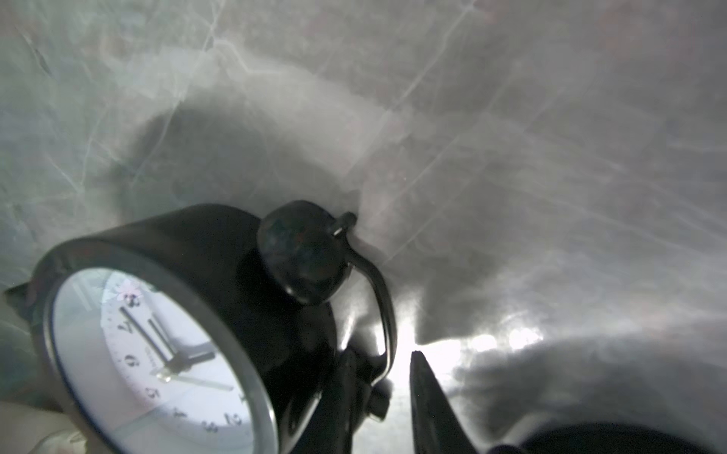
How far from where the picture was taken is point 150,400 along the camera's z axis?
104 millimetres

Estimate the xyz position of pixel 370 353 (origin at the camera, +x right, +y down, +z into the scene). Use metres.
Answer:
(-0.002, 0.053, 0.109)

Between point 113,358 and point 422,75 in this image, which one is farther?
point 113,358

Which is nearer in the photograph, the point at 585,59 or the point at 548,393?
the point at 585,59

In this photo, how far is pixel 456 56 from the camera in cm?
7.6

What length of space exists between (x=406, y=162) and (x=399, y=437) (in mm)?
115

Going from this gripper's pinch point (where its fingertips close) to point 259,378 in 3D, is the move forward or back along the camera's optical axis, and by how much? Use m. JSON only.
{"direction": "back", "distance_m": 0.027}

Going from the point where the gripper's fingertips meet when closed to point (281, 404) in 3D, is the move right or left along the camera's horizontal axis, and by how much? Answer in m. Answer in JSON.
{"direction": "left", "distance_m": 0.028}

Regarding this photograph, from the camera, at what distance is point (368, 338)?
0.351 feet

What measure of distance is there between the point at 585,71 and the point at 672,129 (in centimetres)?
2.7

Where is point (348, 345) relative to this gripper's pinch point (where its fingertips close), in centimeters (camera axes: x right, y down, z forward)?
(-1.2, 0.0, 1.5)

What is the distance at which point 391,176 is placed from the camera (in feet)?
0.290

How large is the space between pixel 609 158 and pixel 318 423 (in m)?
0.103

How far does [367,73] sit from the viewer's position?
3.24 inches

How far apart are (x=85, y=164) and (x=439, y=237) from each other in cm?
16.6

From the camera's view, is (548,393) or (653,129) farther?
(548,393)

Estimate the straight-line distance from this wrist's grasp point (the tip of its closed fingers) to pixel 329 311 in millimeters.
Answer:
27

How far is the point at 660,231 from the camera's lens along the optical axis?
74mm

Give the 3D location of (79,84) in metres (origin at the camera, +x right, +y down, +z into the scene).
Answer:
(-0.129, -0.055, 0.110)

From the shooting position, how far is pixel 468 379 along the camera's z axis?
0.331 ft

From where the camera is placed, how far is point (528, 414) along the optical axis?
0.323 ft

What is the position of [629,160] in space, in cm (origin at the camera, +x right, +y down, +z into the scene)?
(7.2, -1.6, 7.2)

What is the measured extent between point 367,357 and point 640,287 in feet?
0.319

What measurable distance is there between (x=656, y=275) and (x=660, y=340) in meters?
0.022

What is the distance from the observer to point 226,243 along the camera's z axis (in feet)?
0.278
